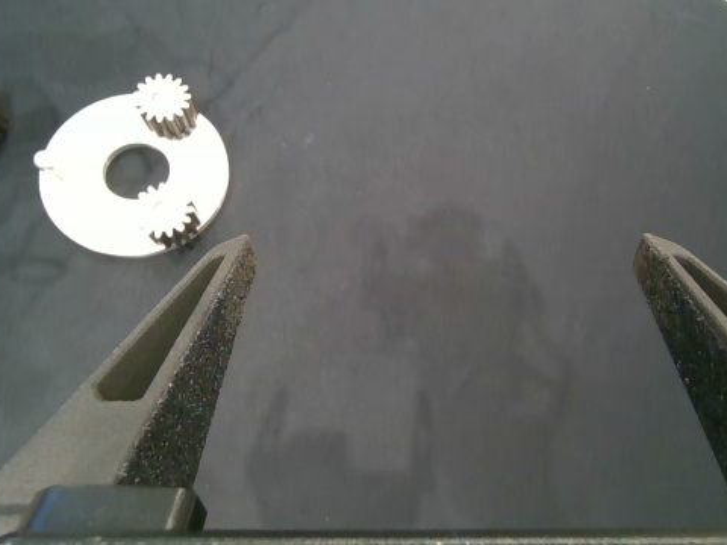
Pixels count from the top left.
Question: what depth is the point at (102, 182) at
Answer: approx. 15.5 in

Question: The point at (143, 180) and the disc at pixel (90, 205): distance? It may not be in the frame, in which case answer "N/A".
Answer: approx. 1.6 in

